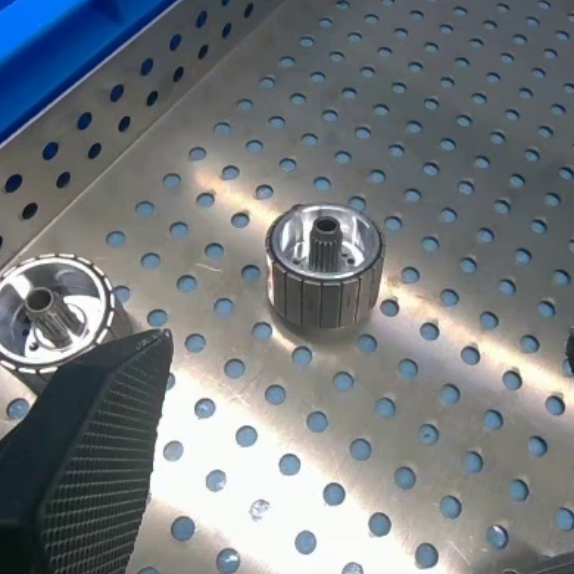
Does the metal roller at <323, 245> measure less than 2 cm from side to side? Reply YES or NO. NO
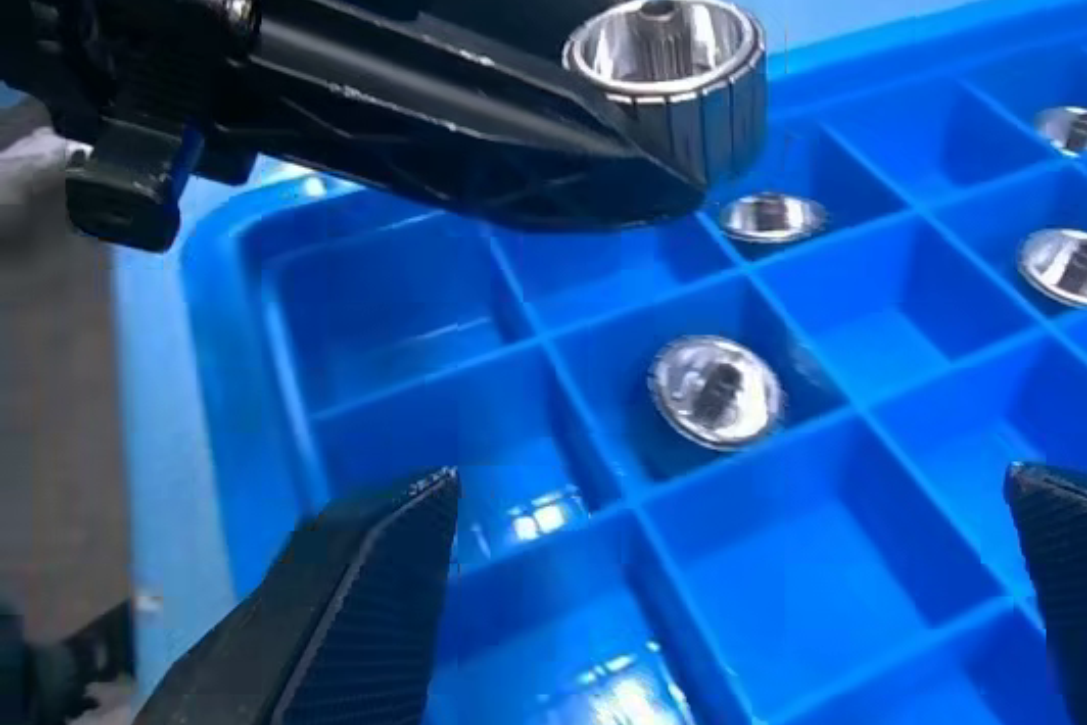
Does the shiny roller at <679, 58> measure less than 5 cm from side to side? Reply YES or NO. YES
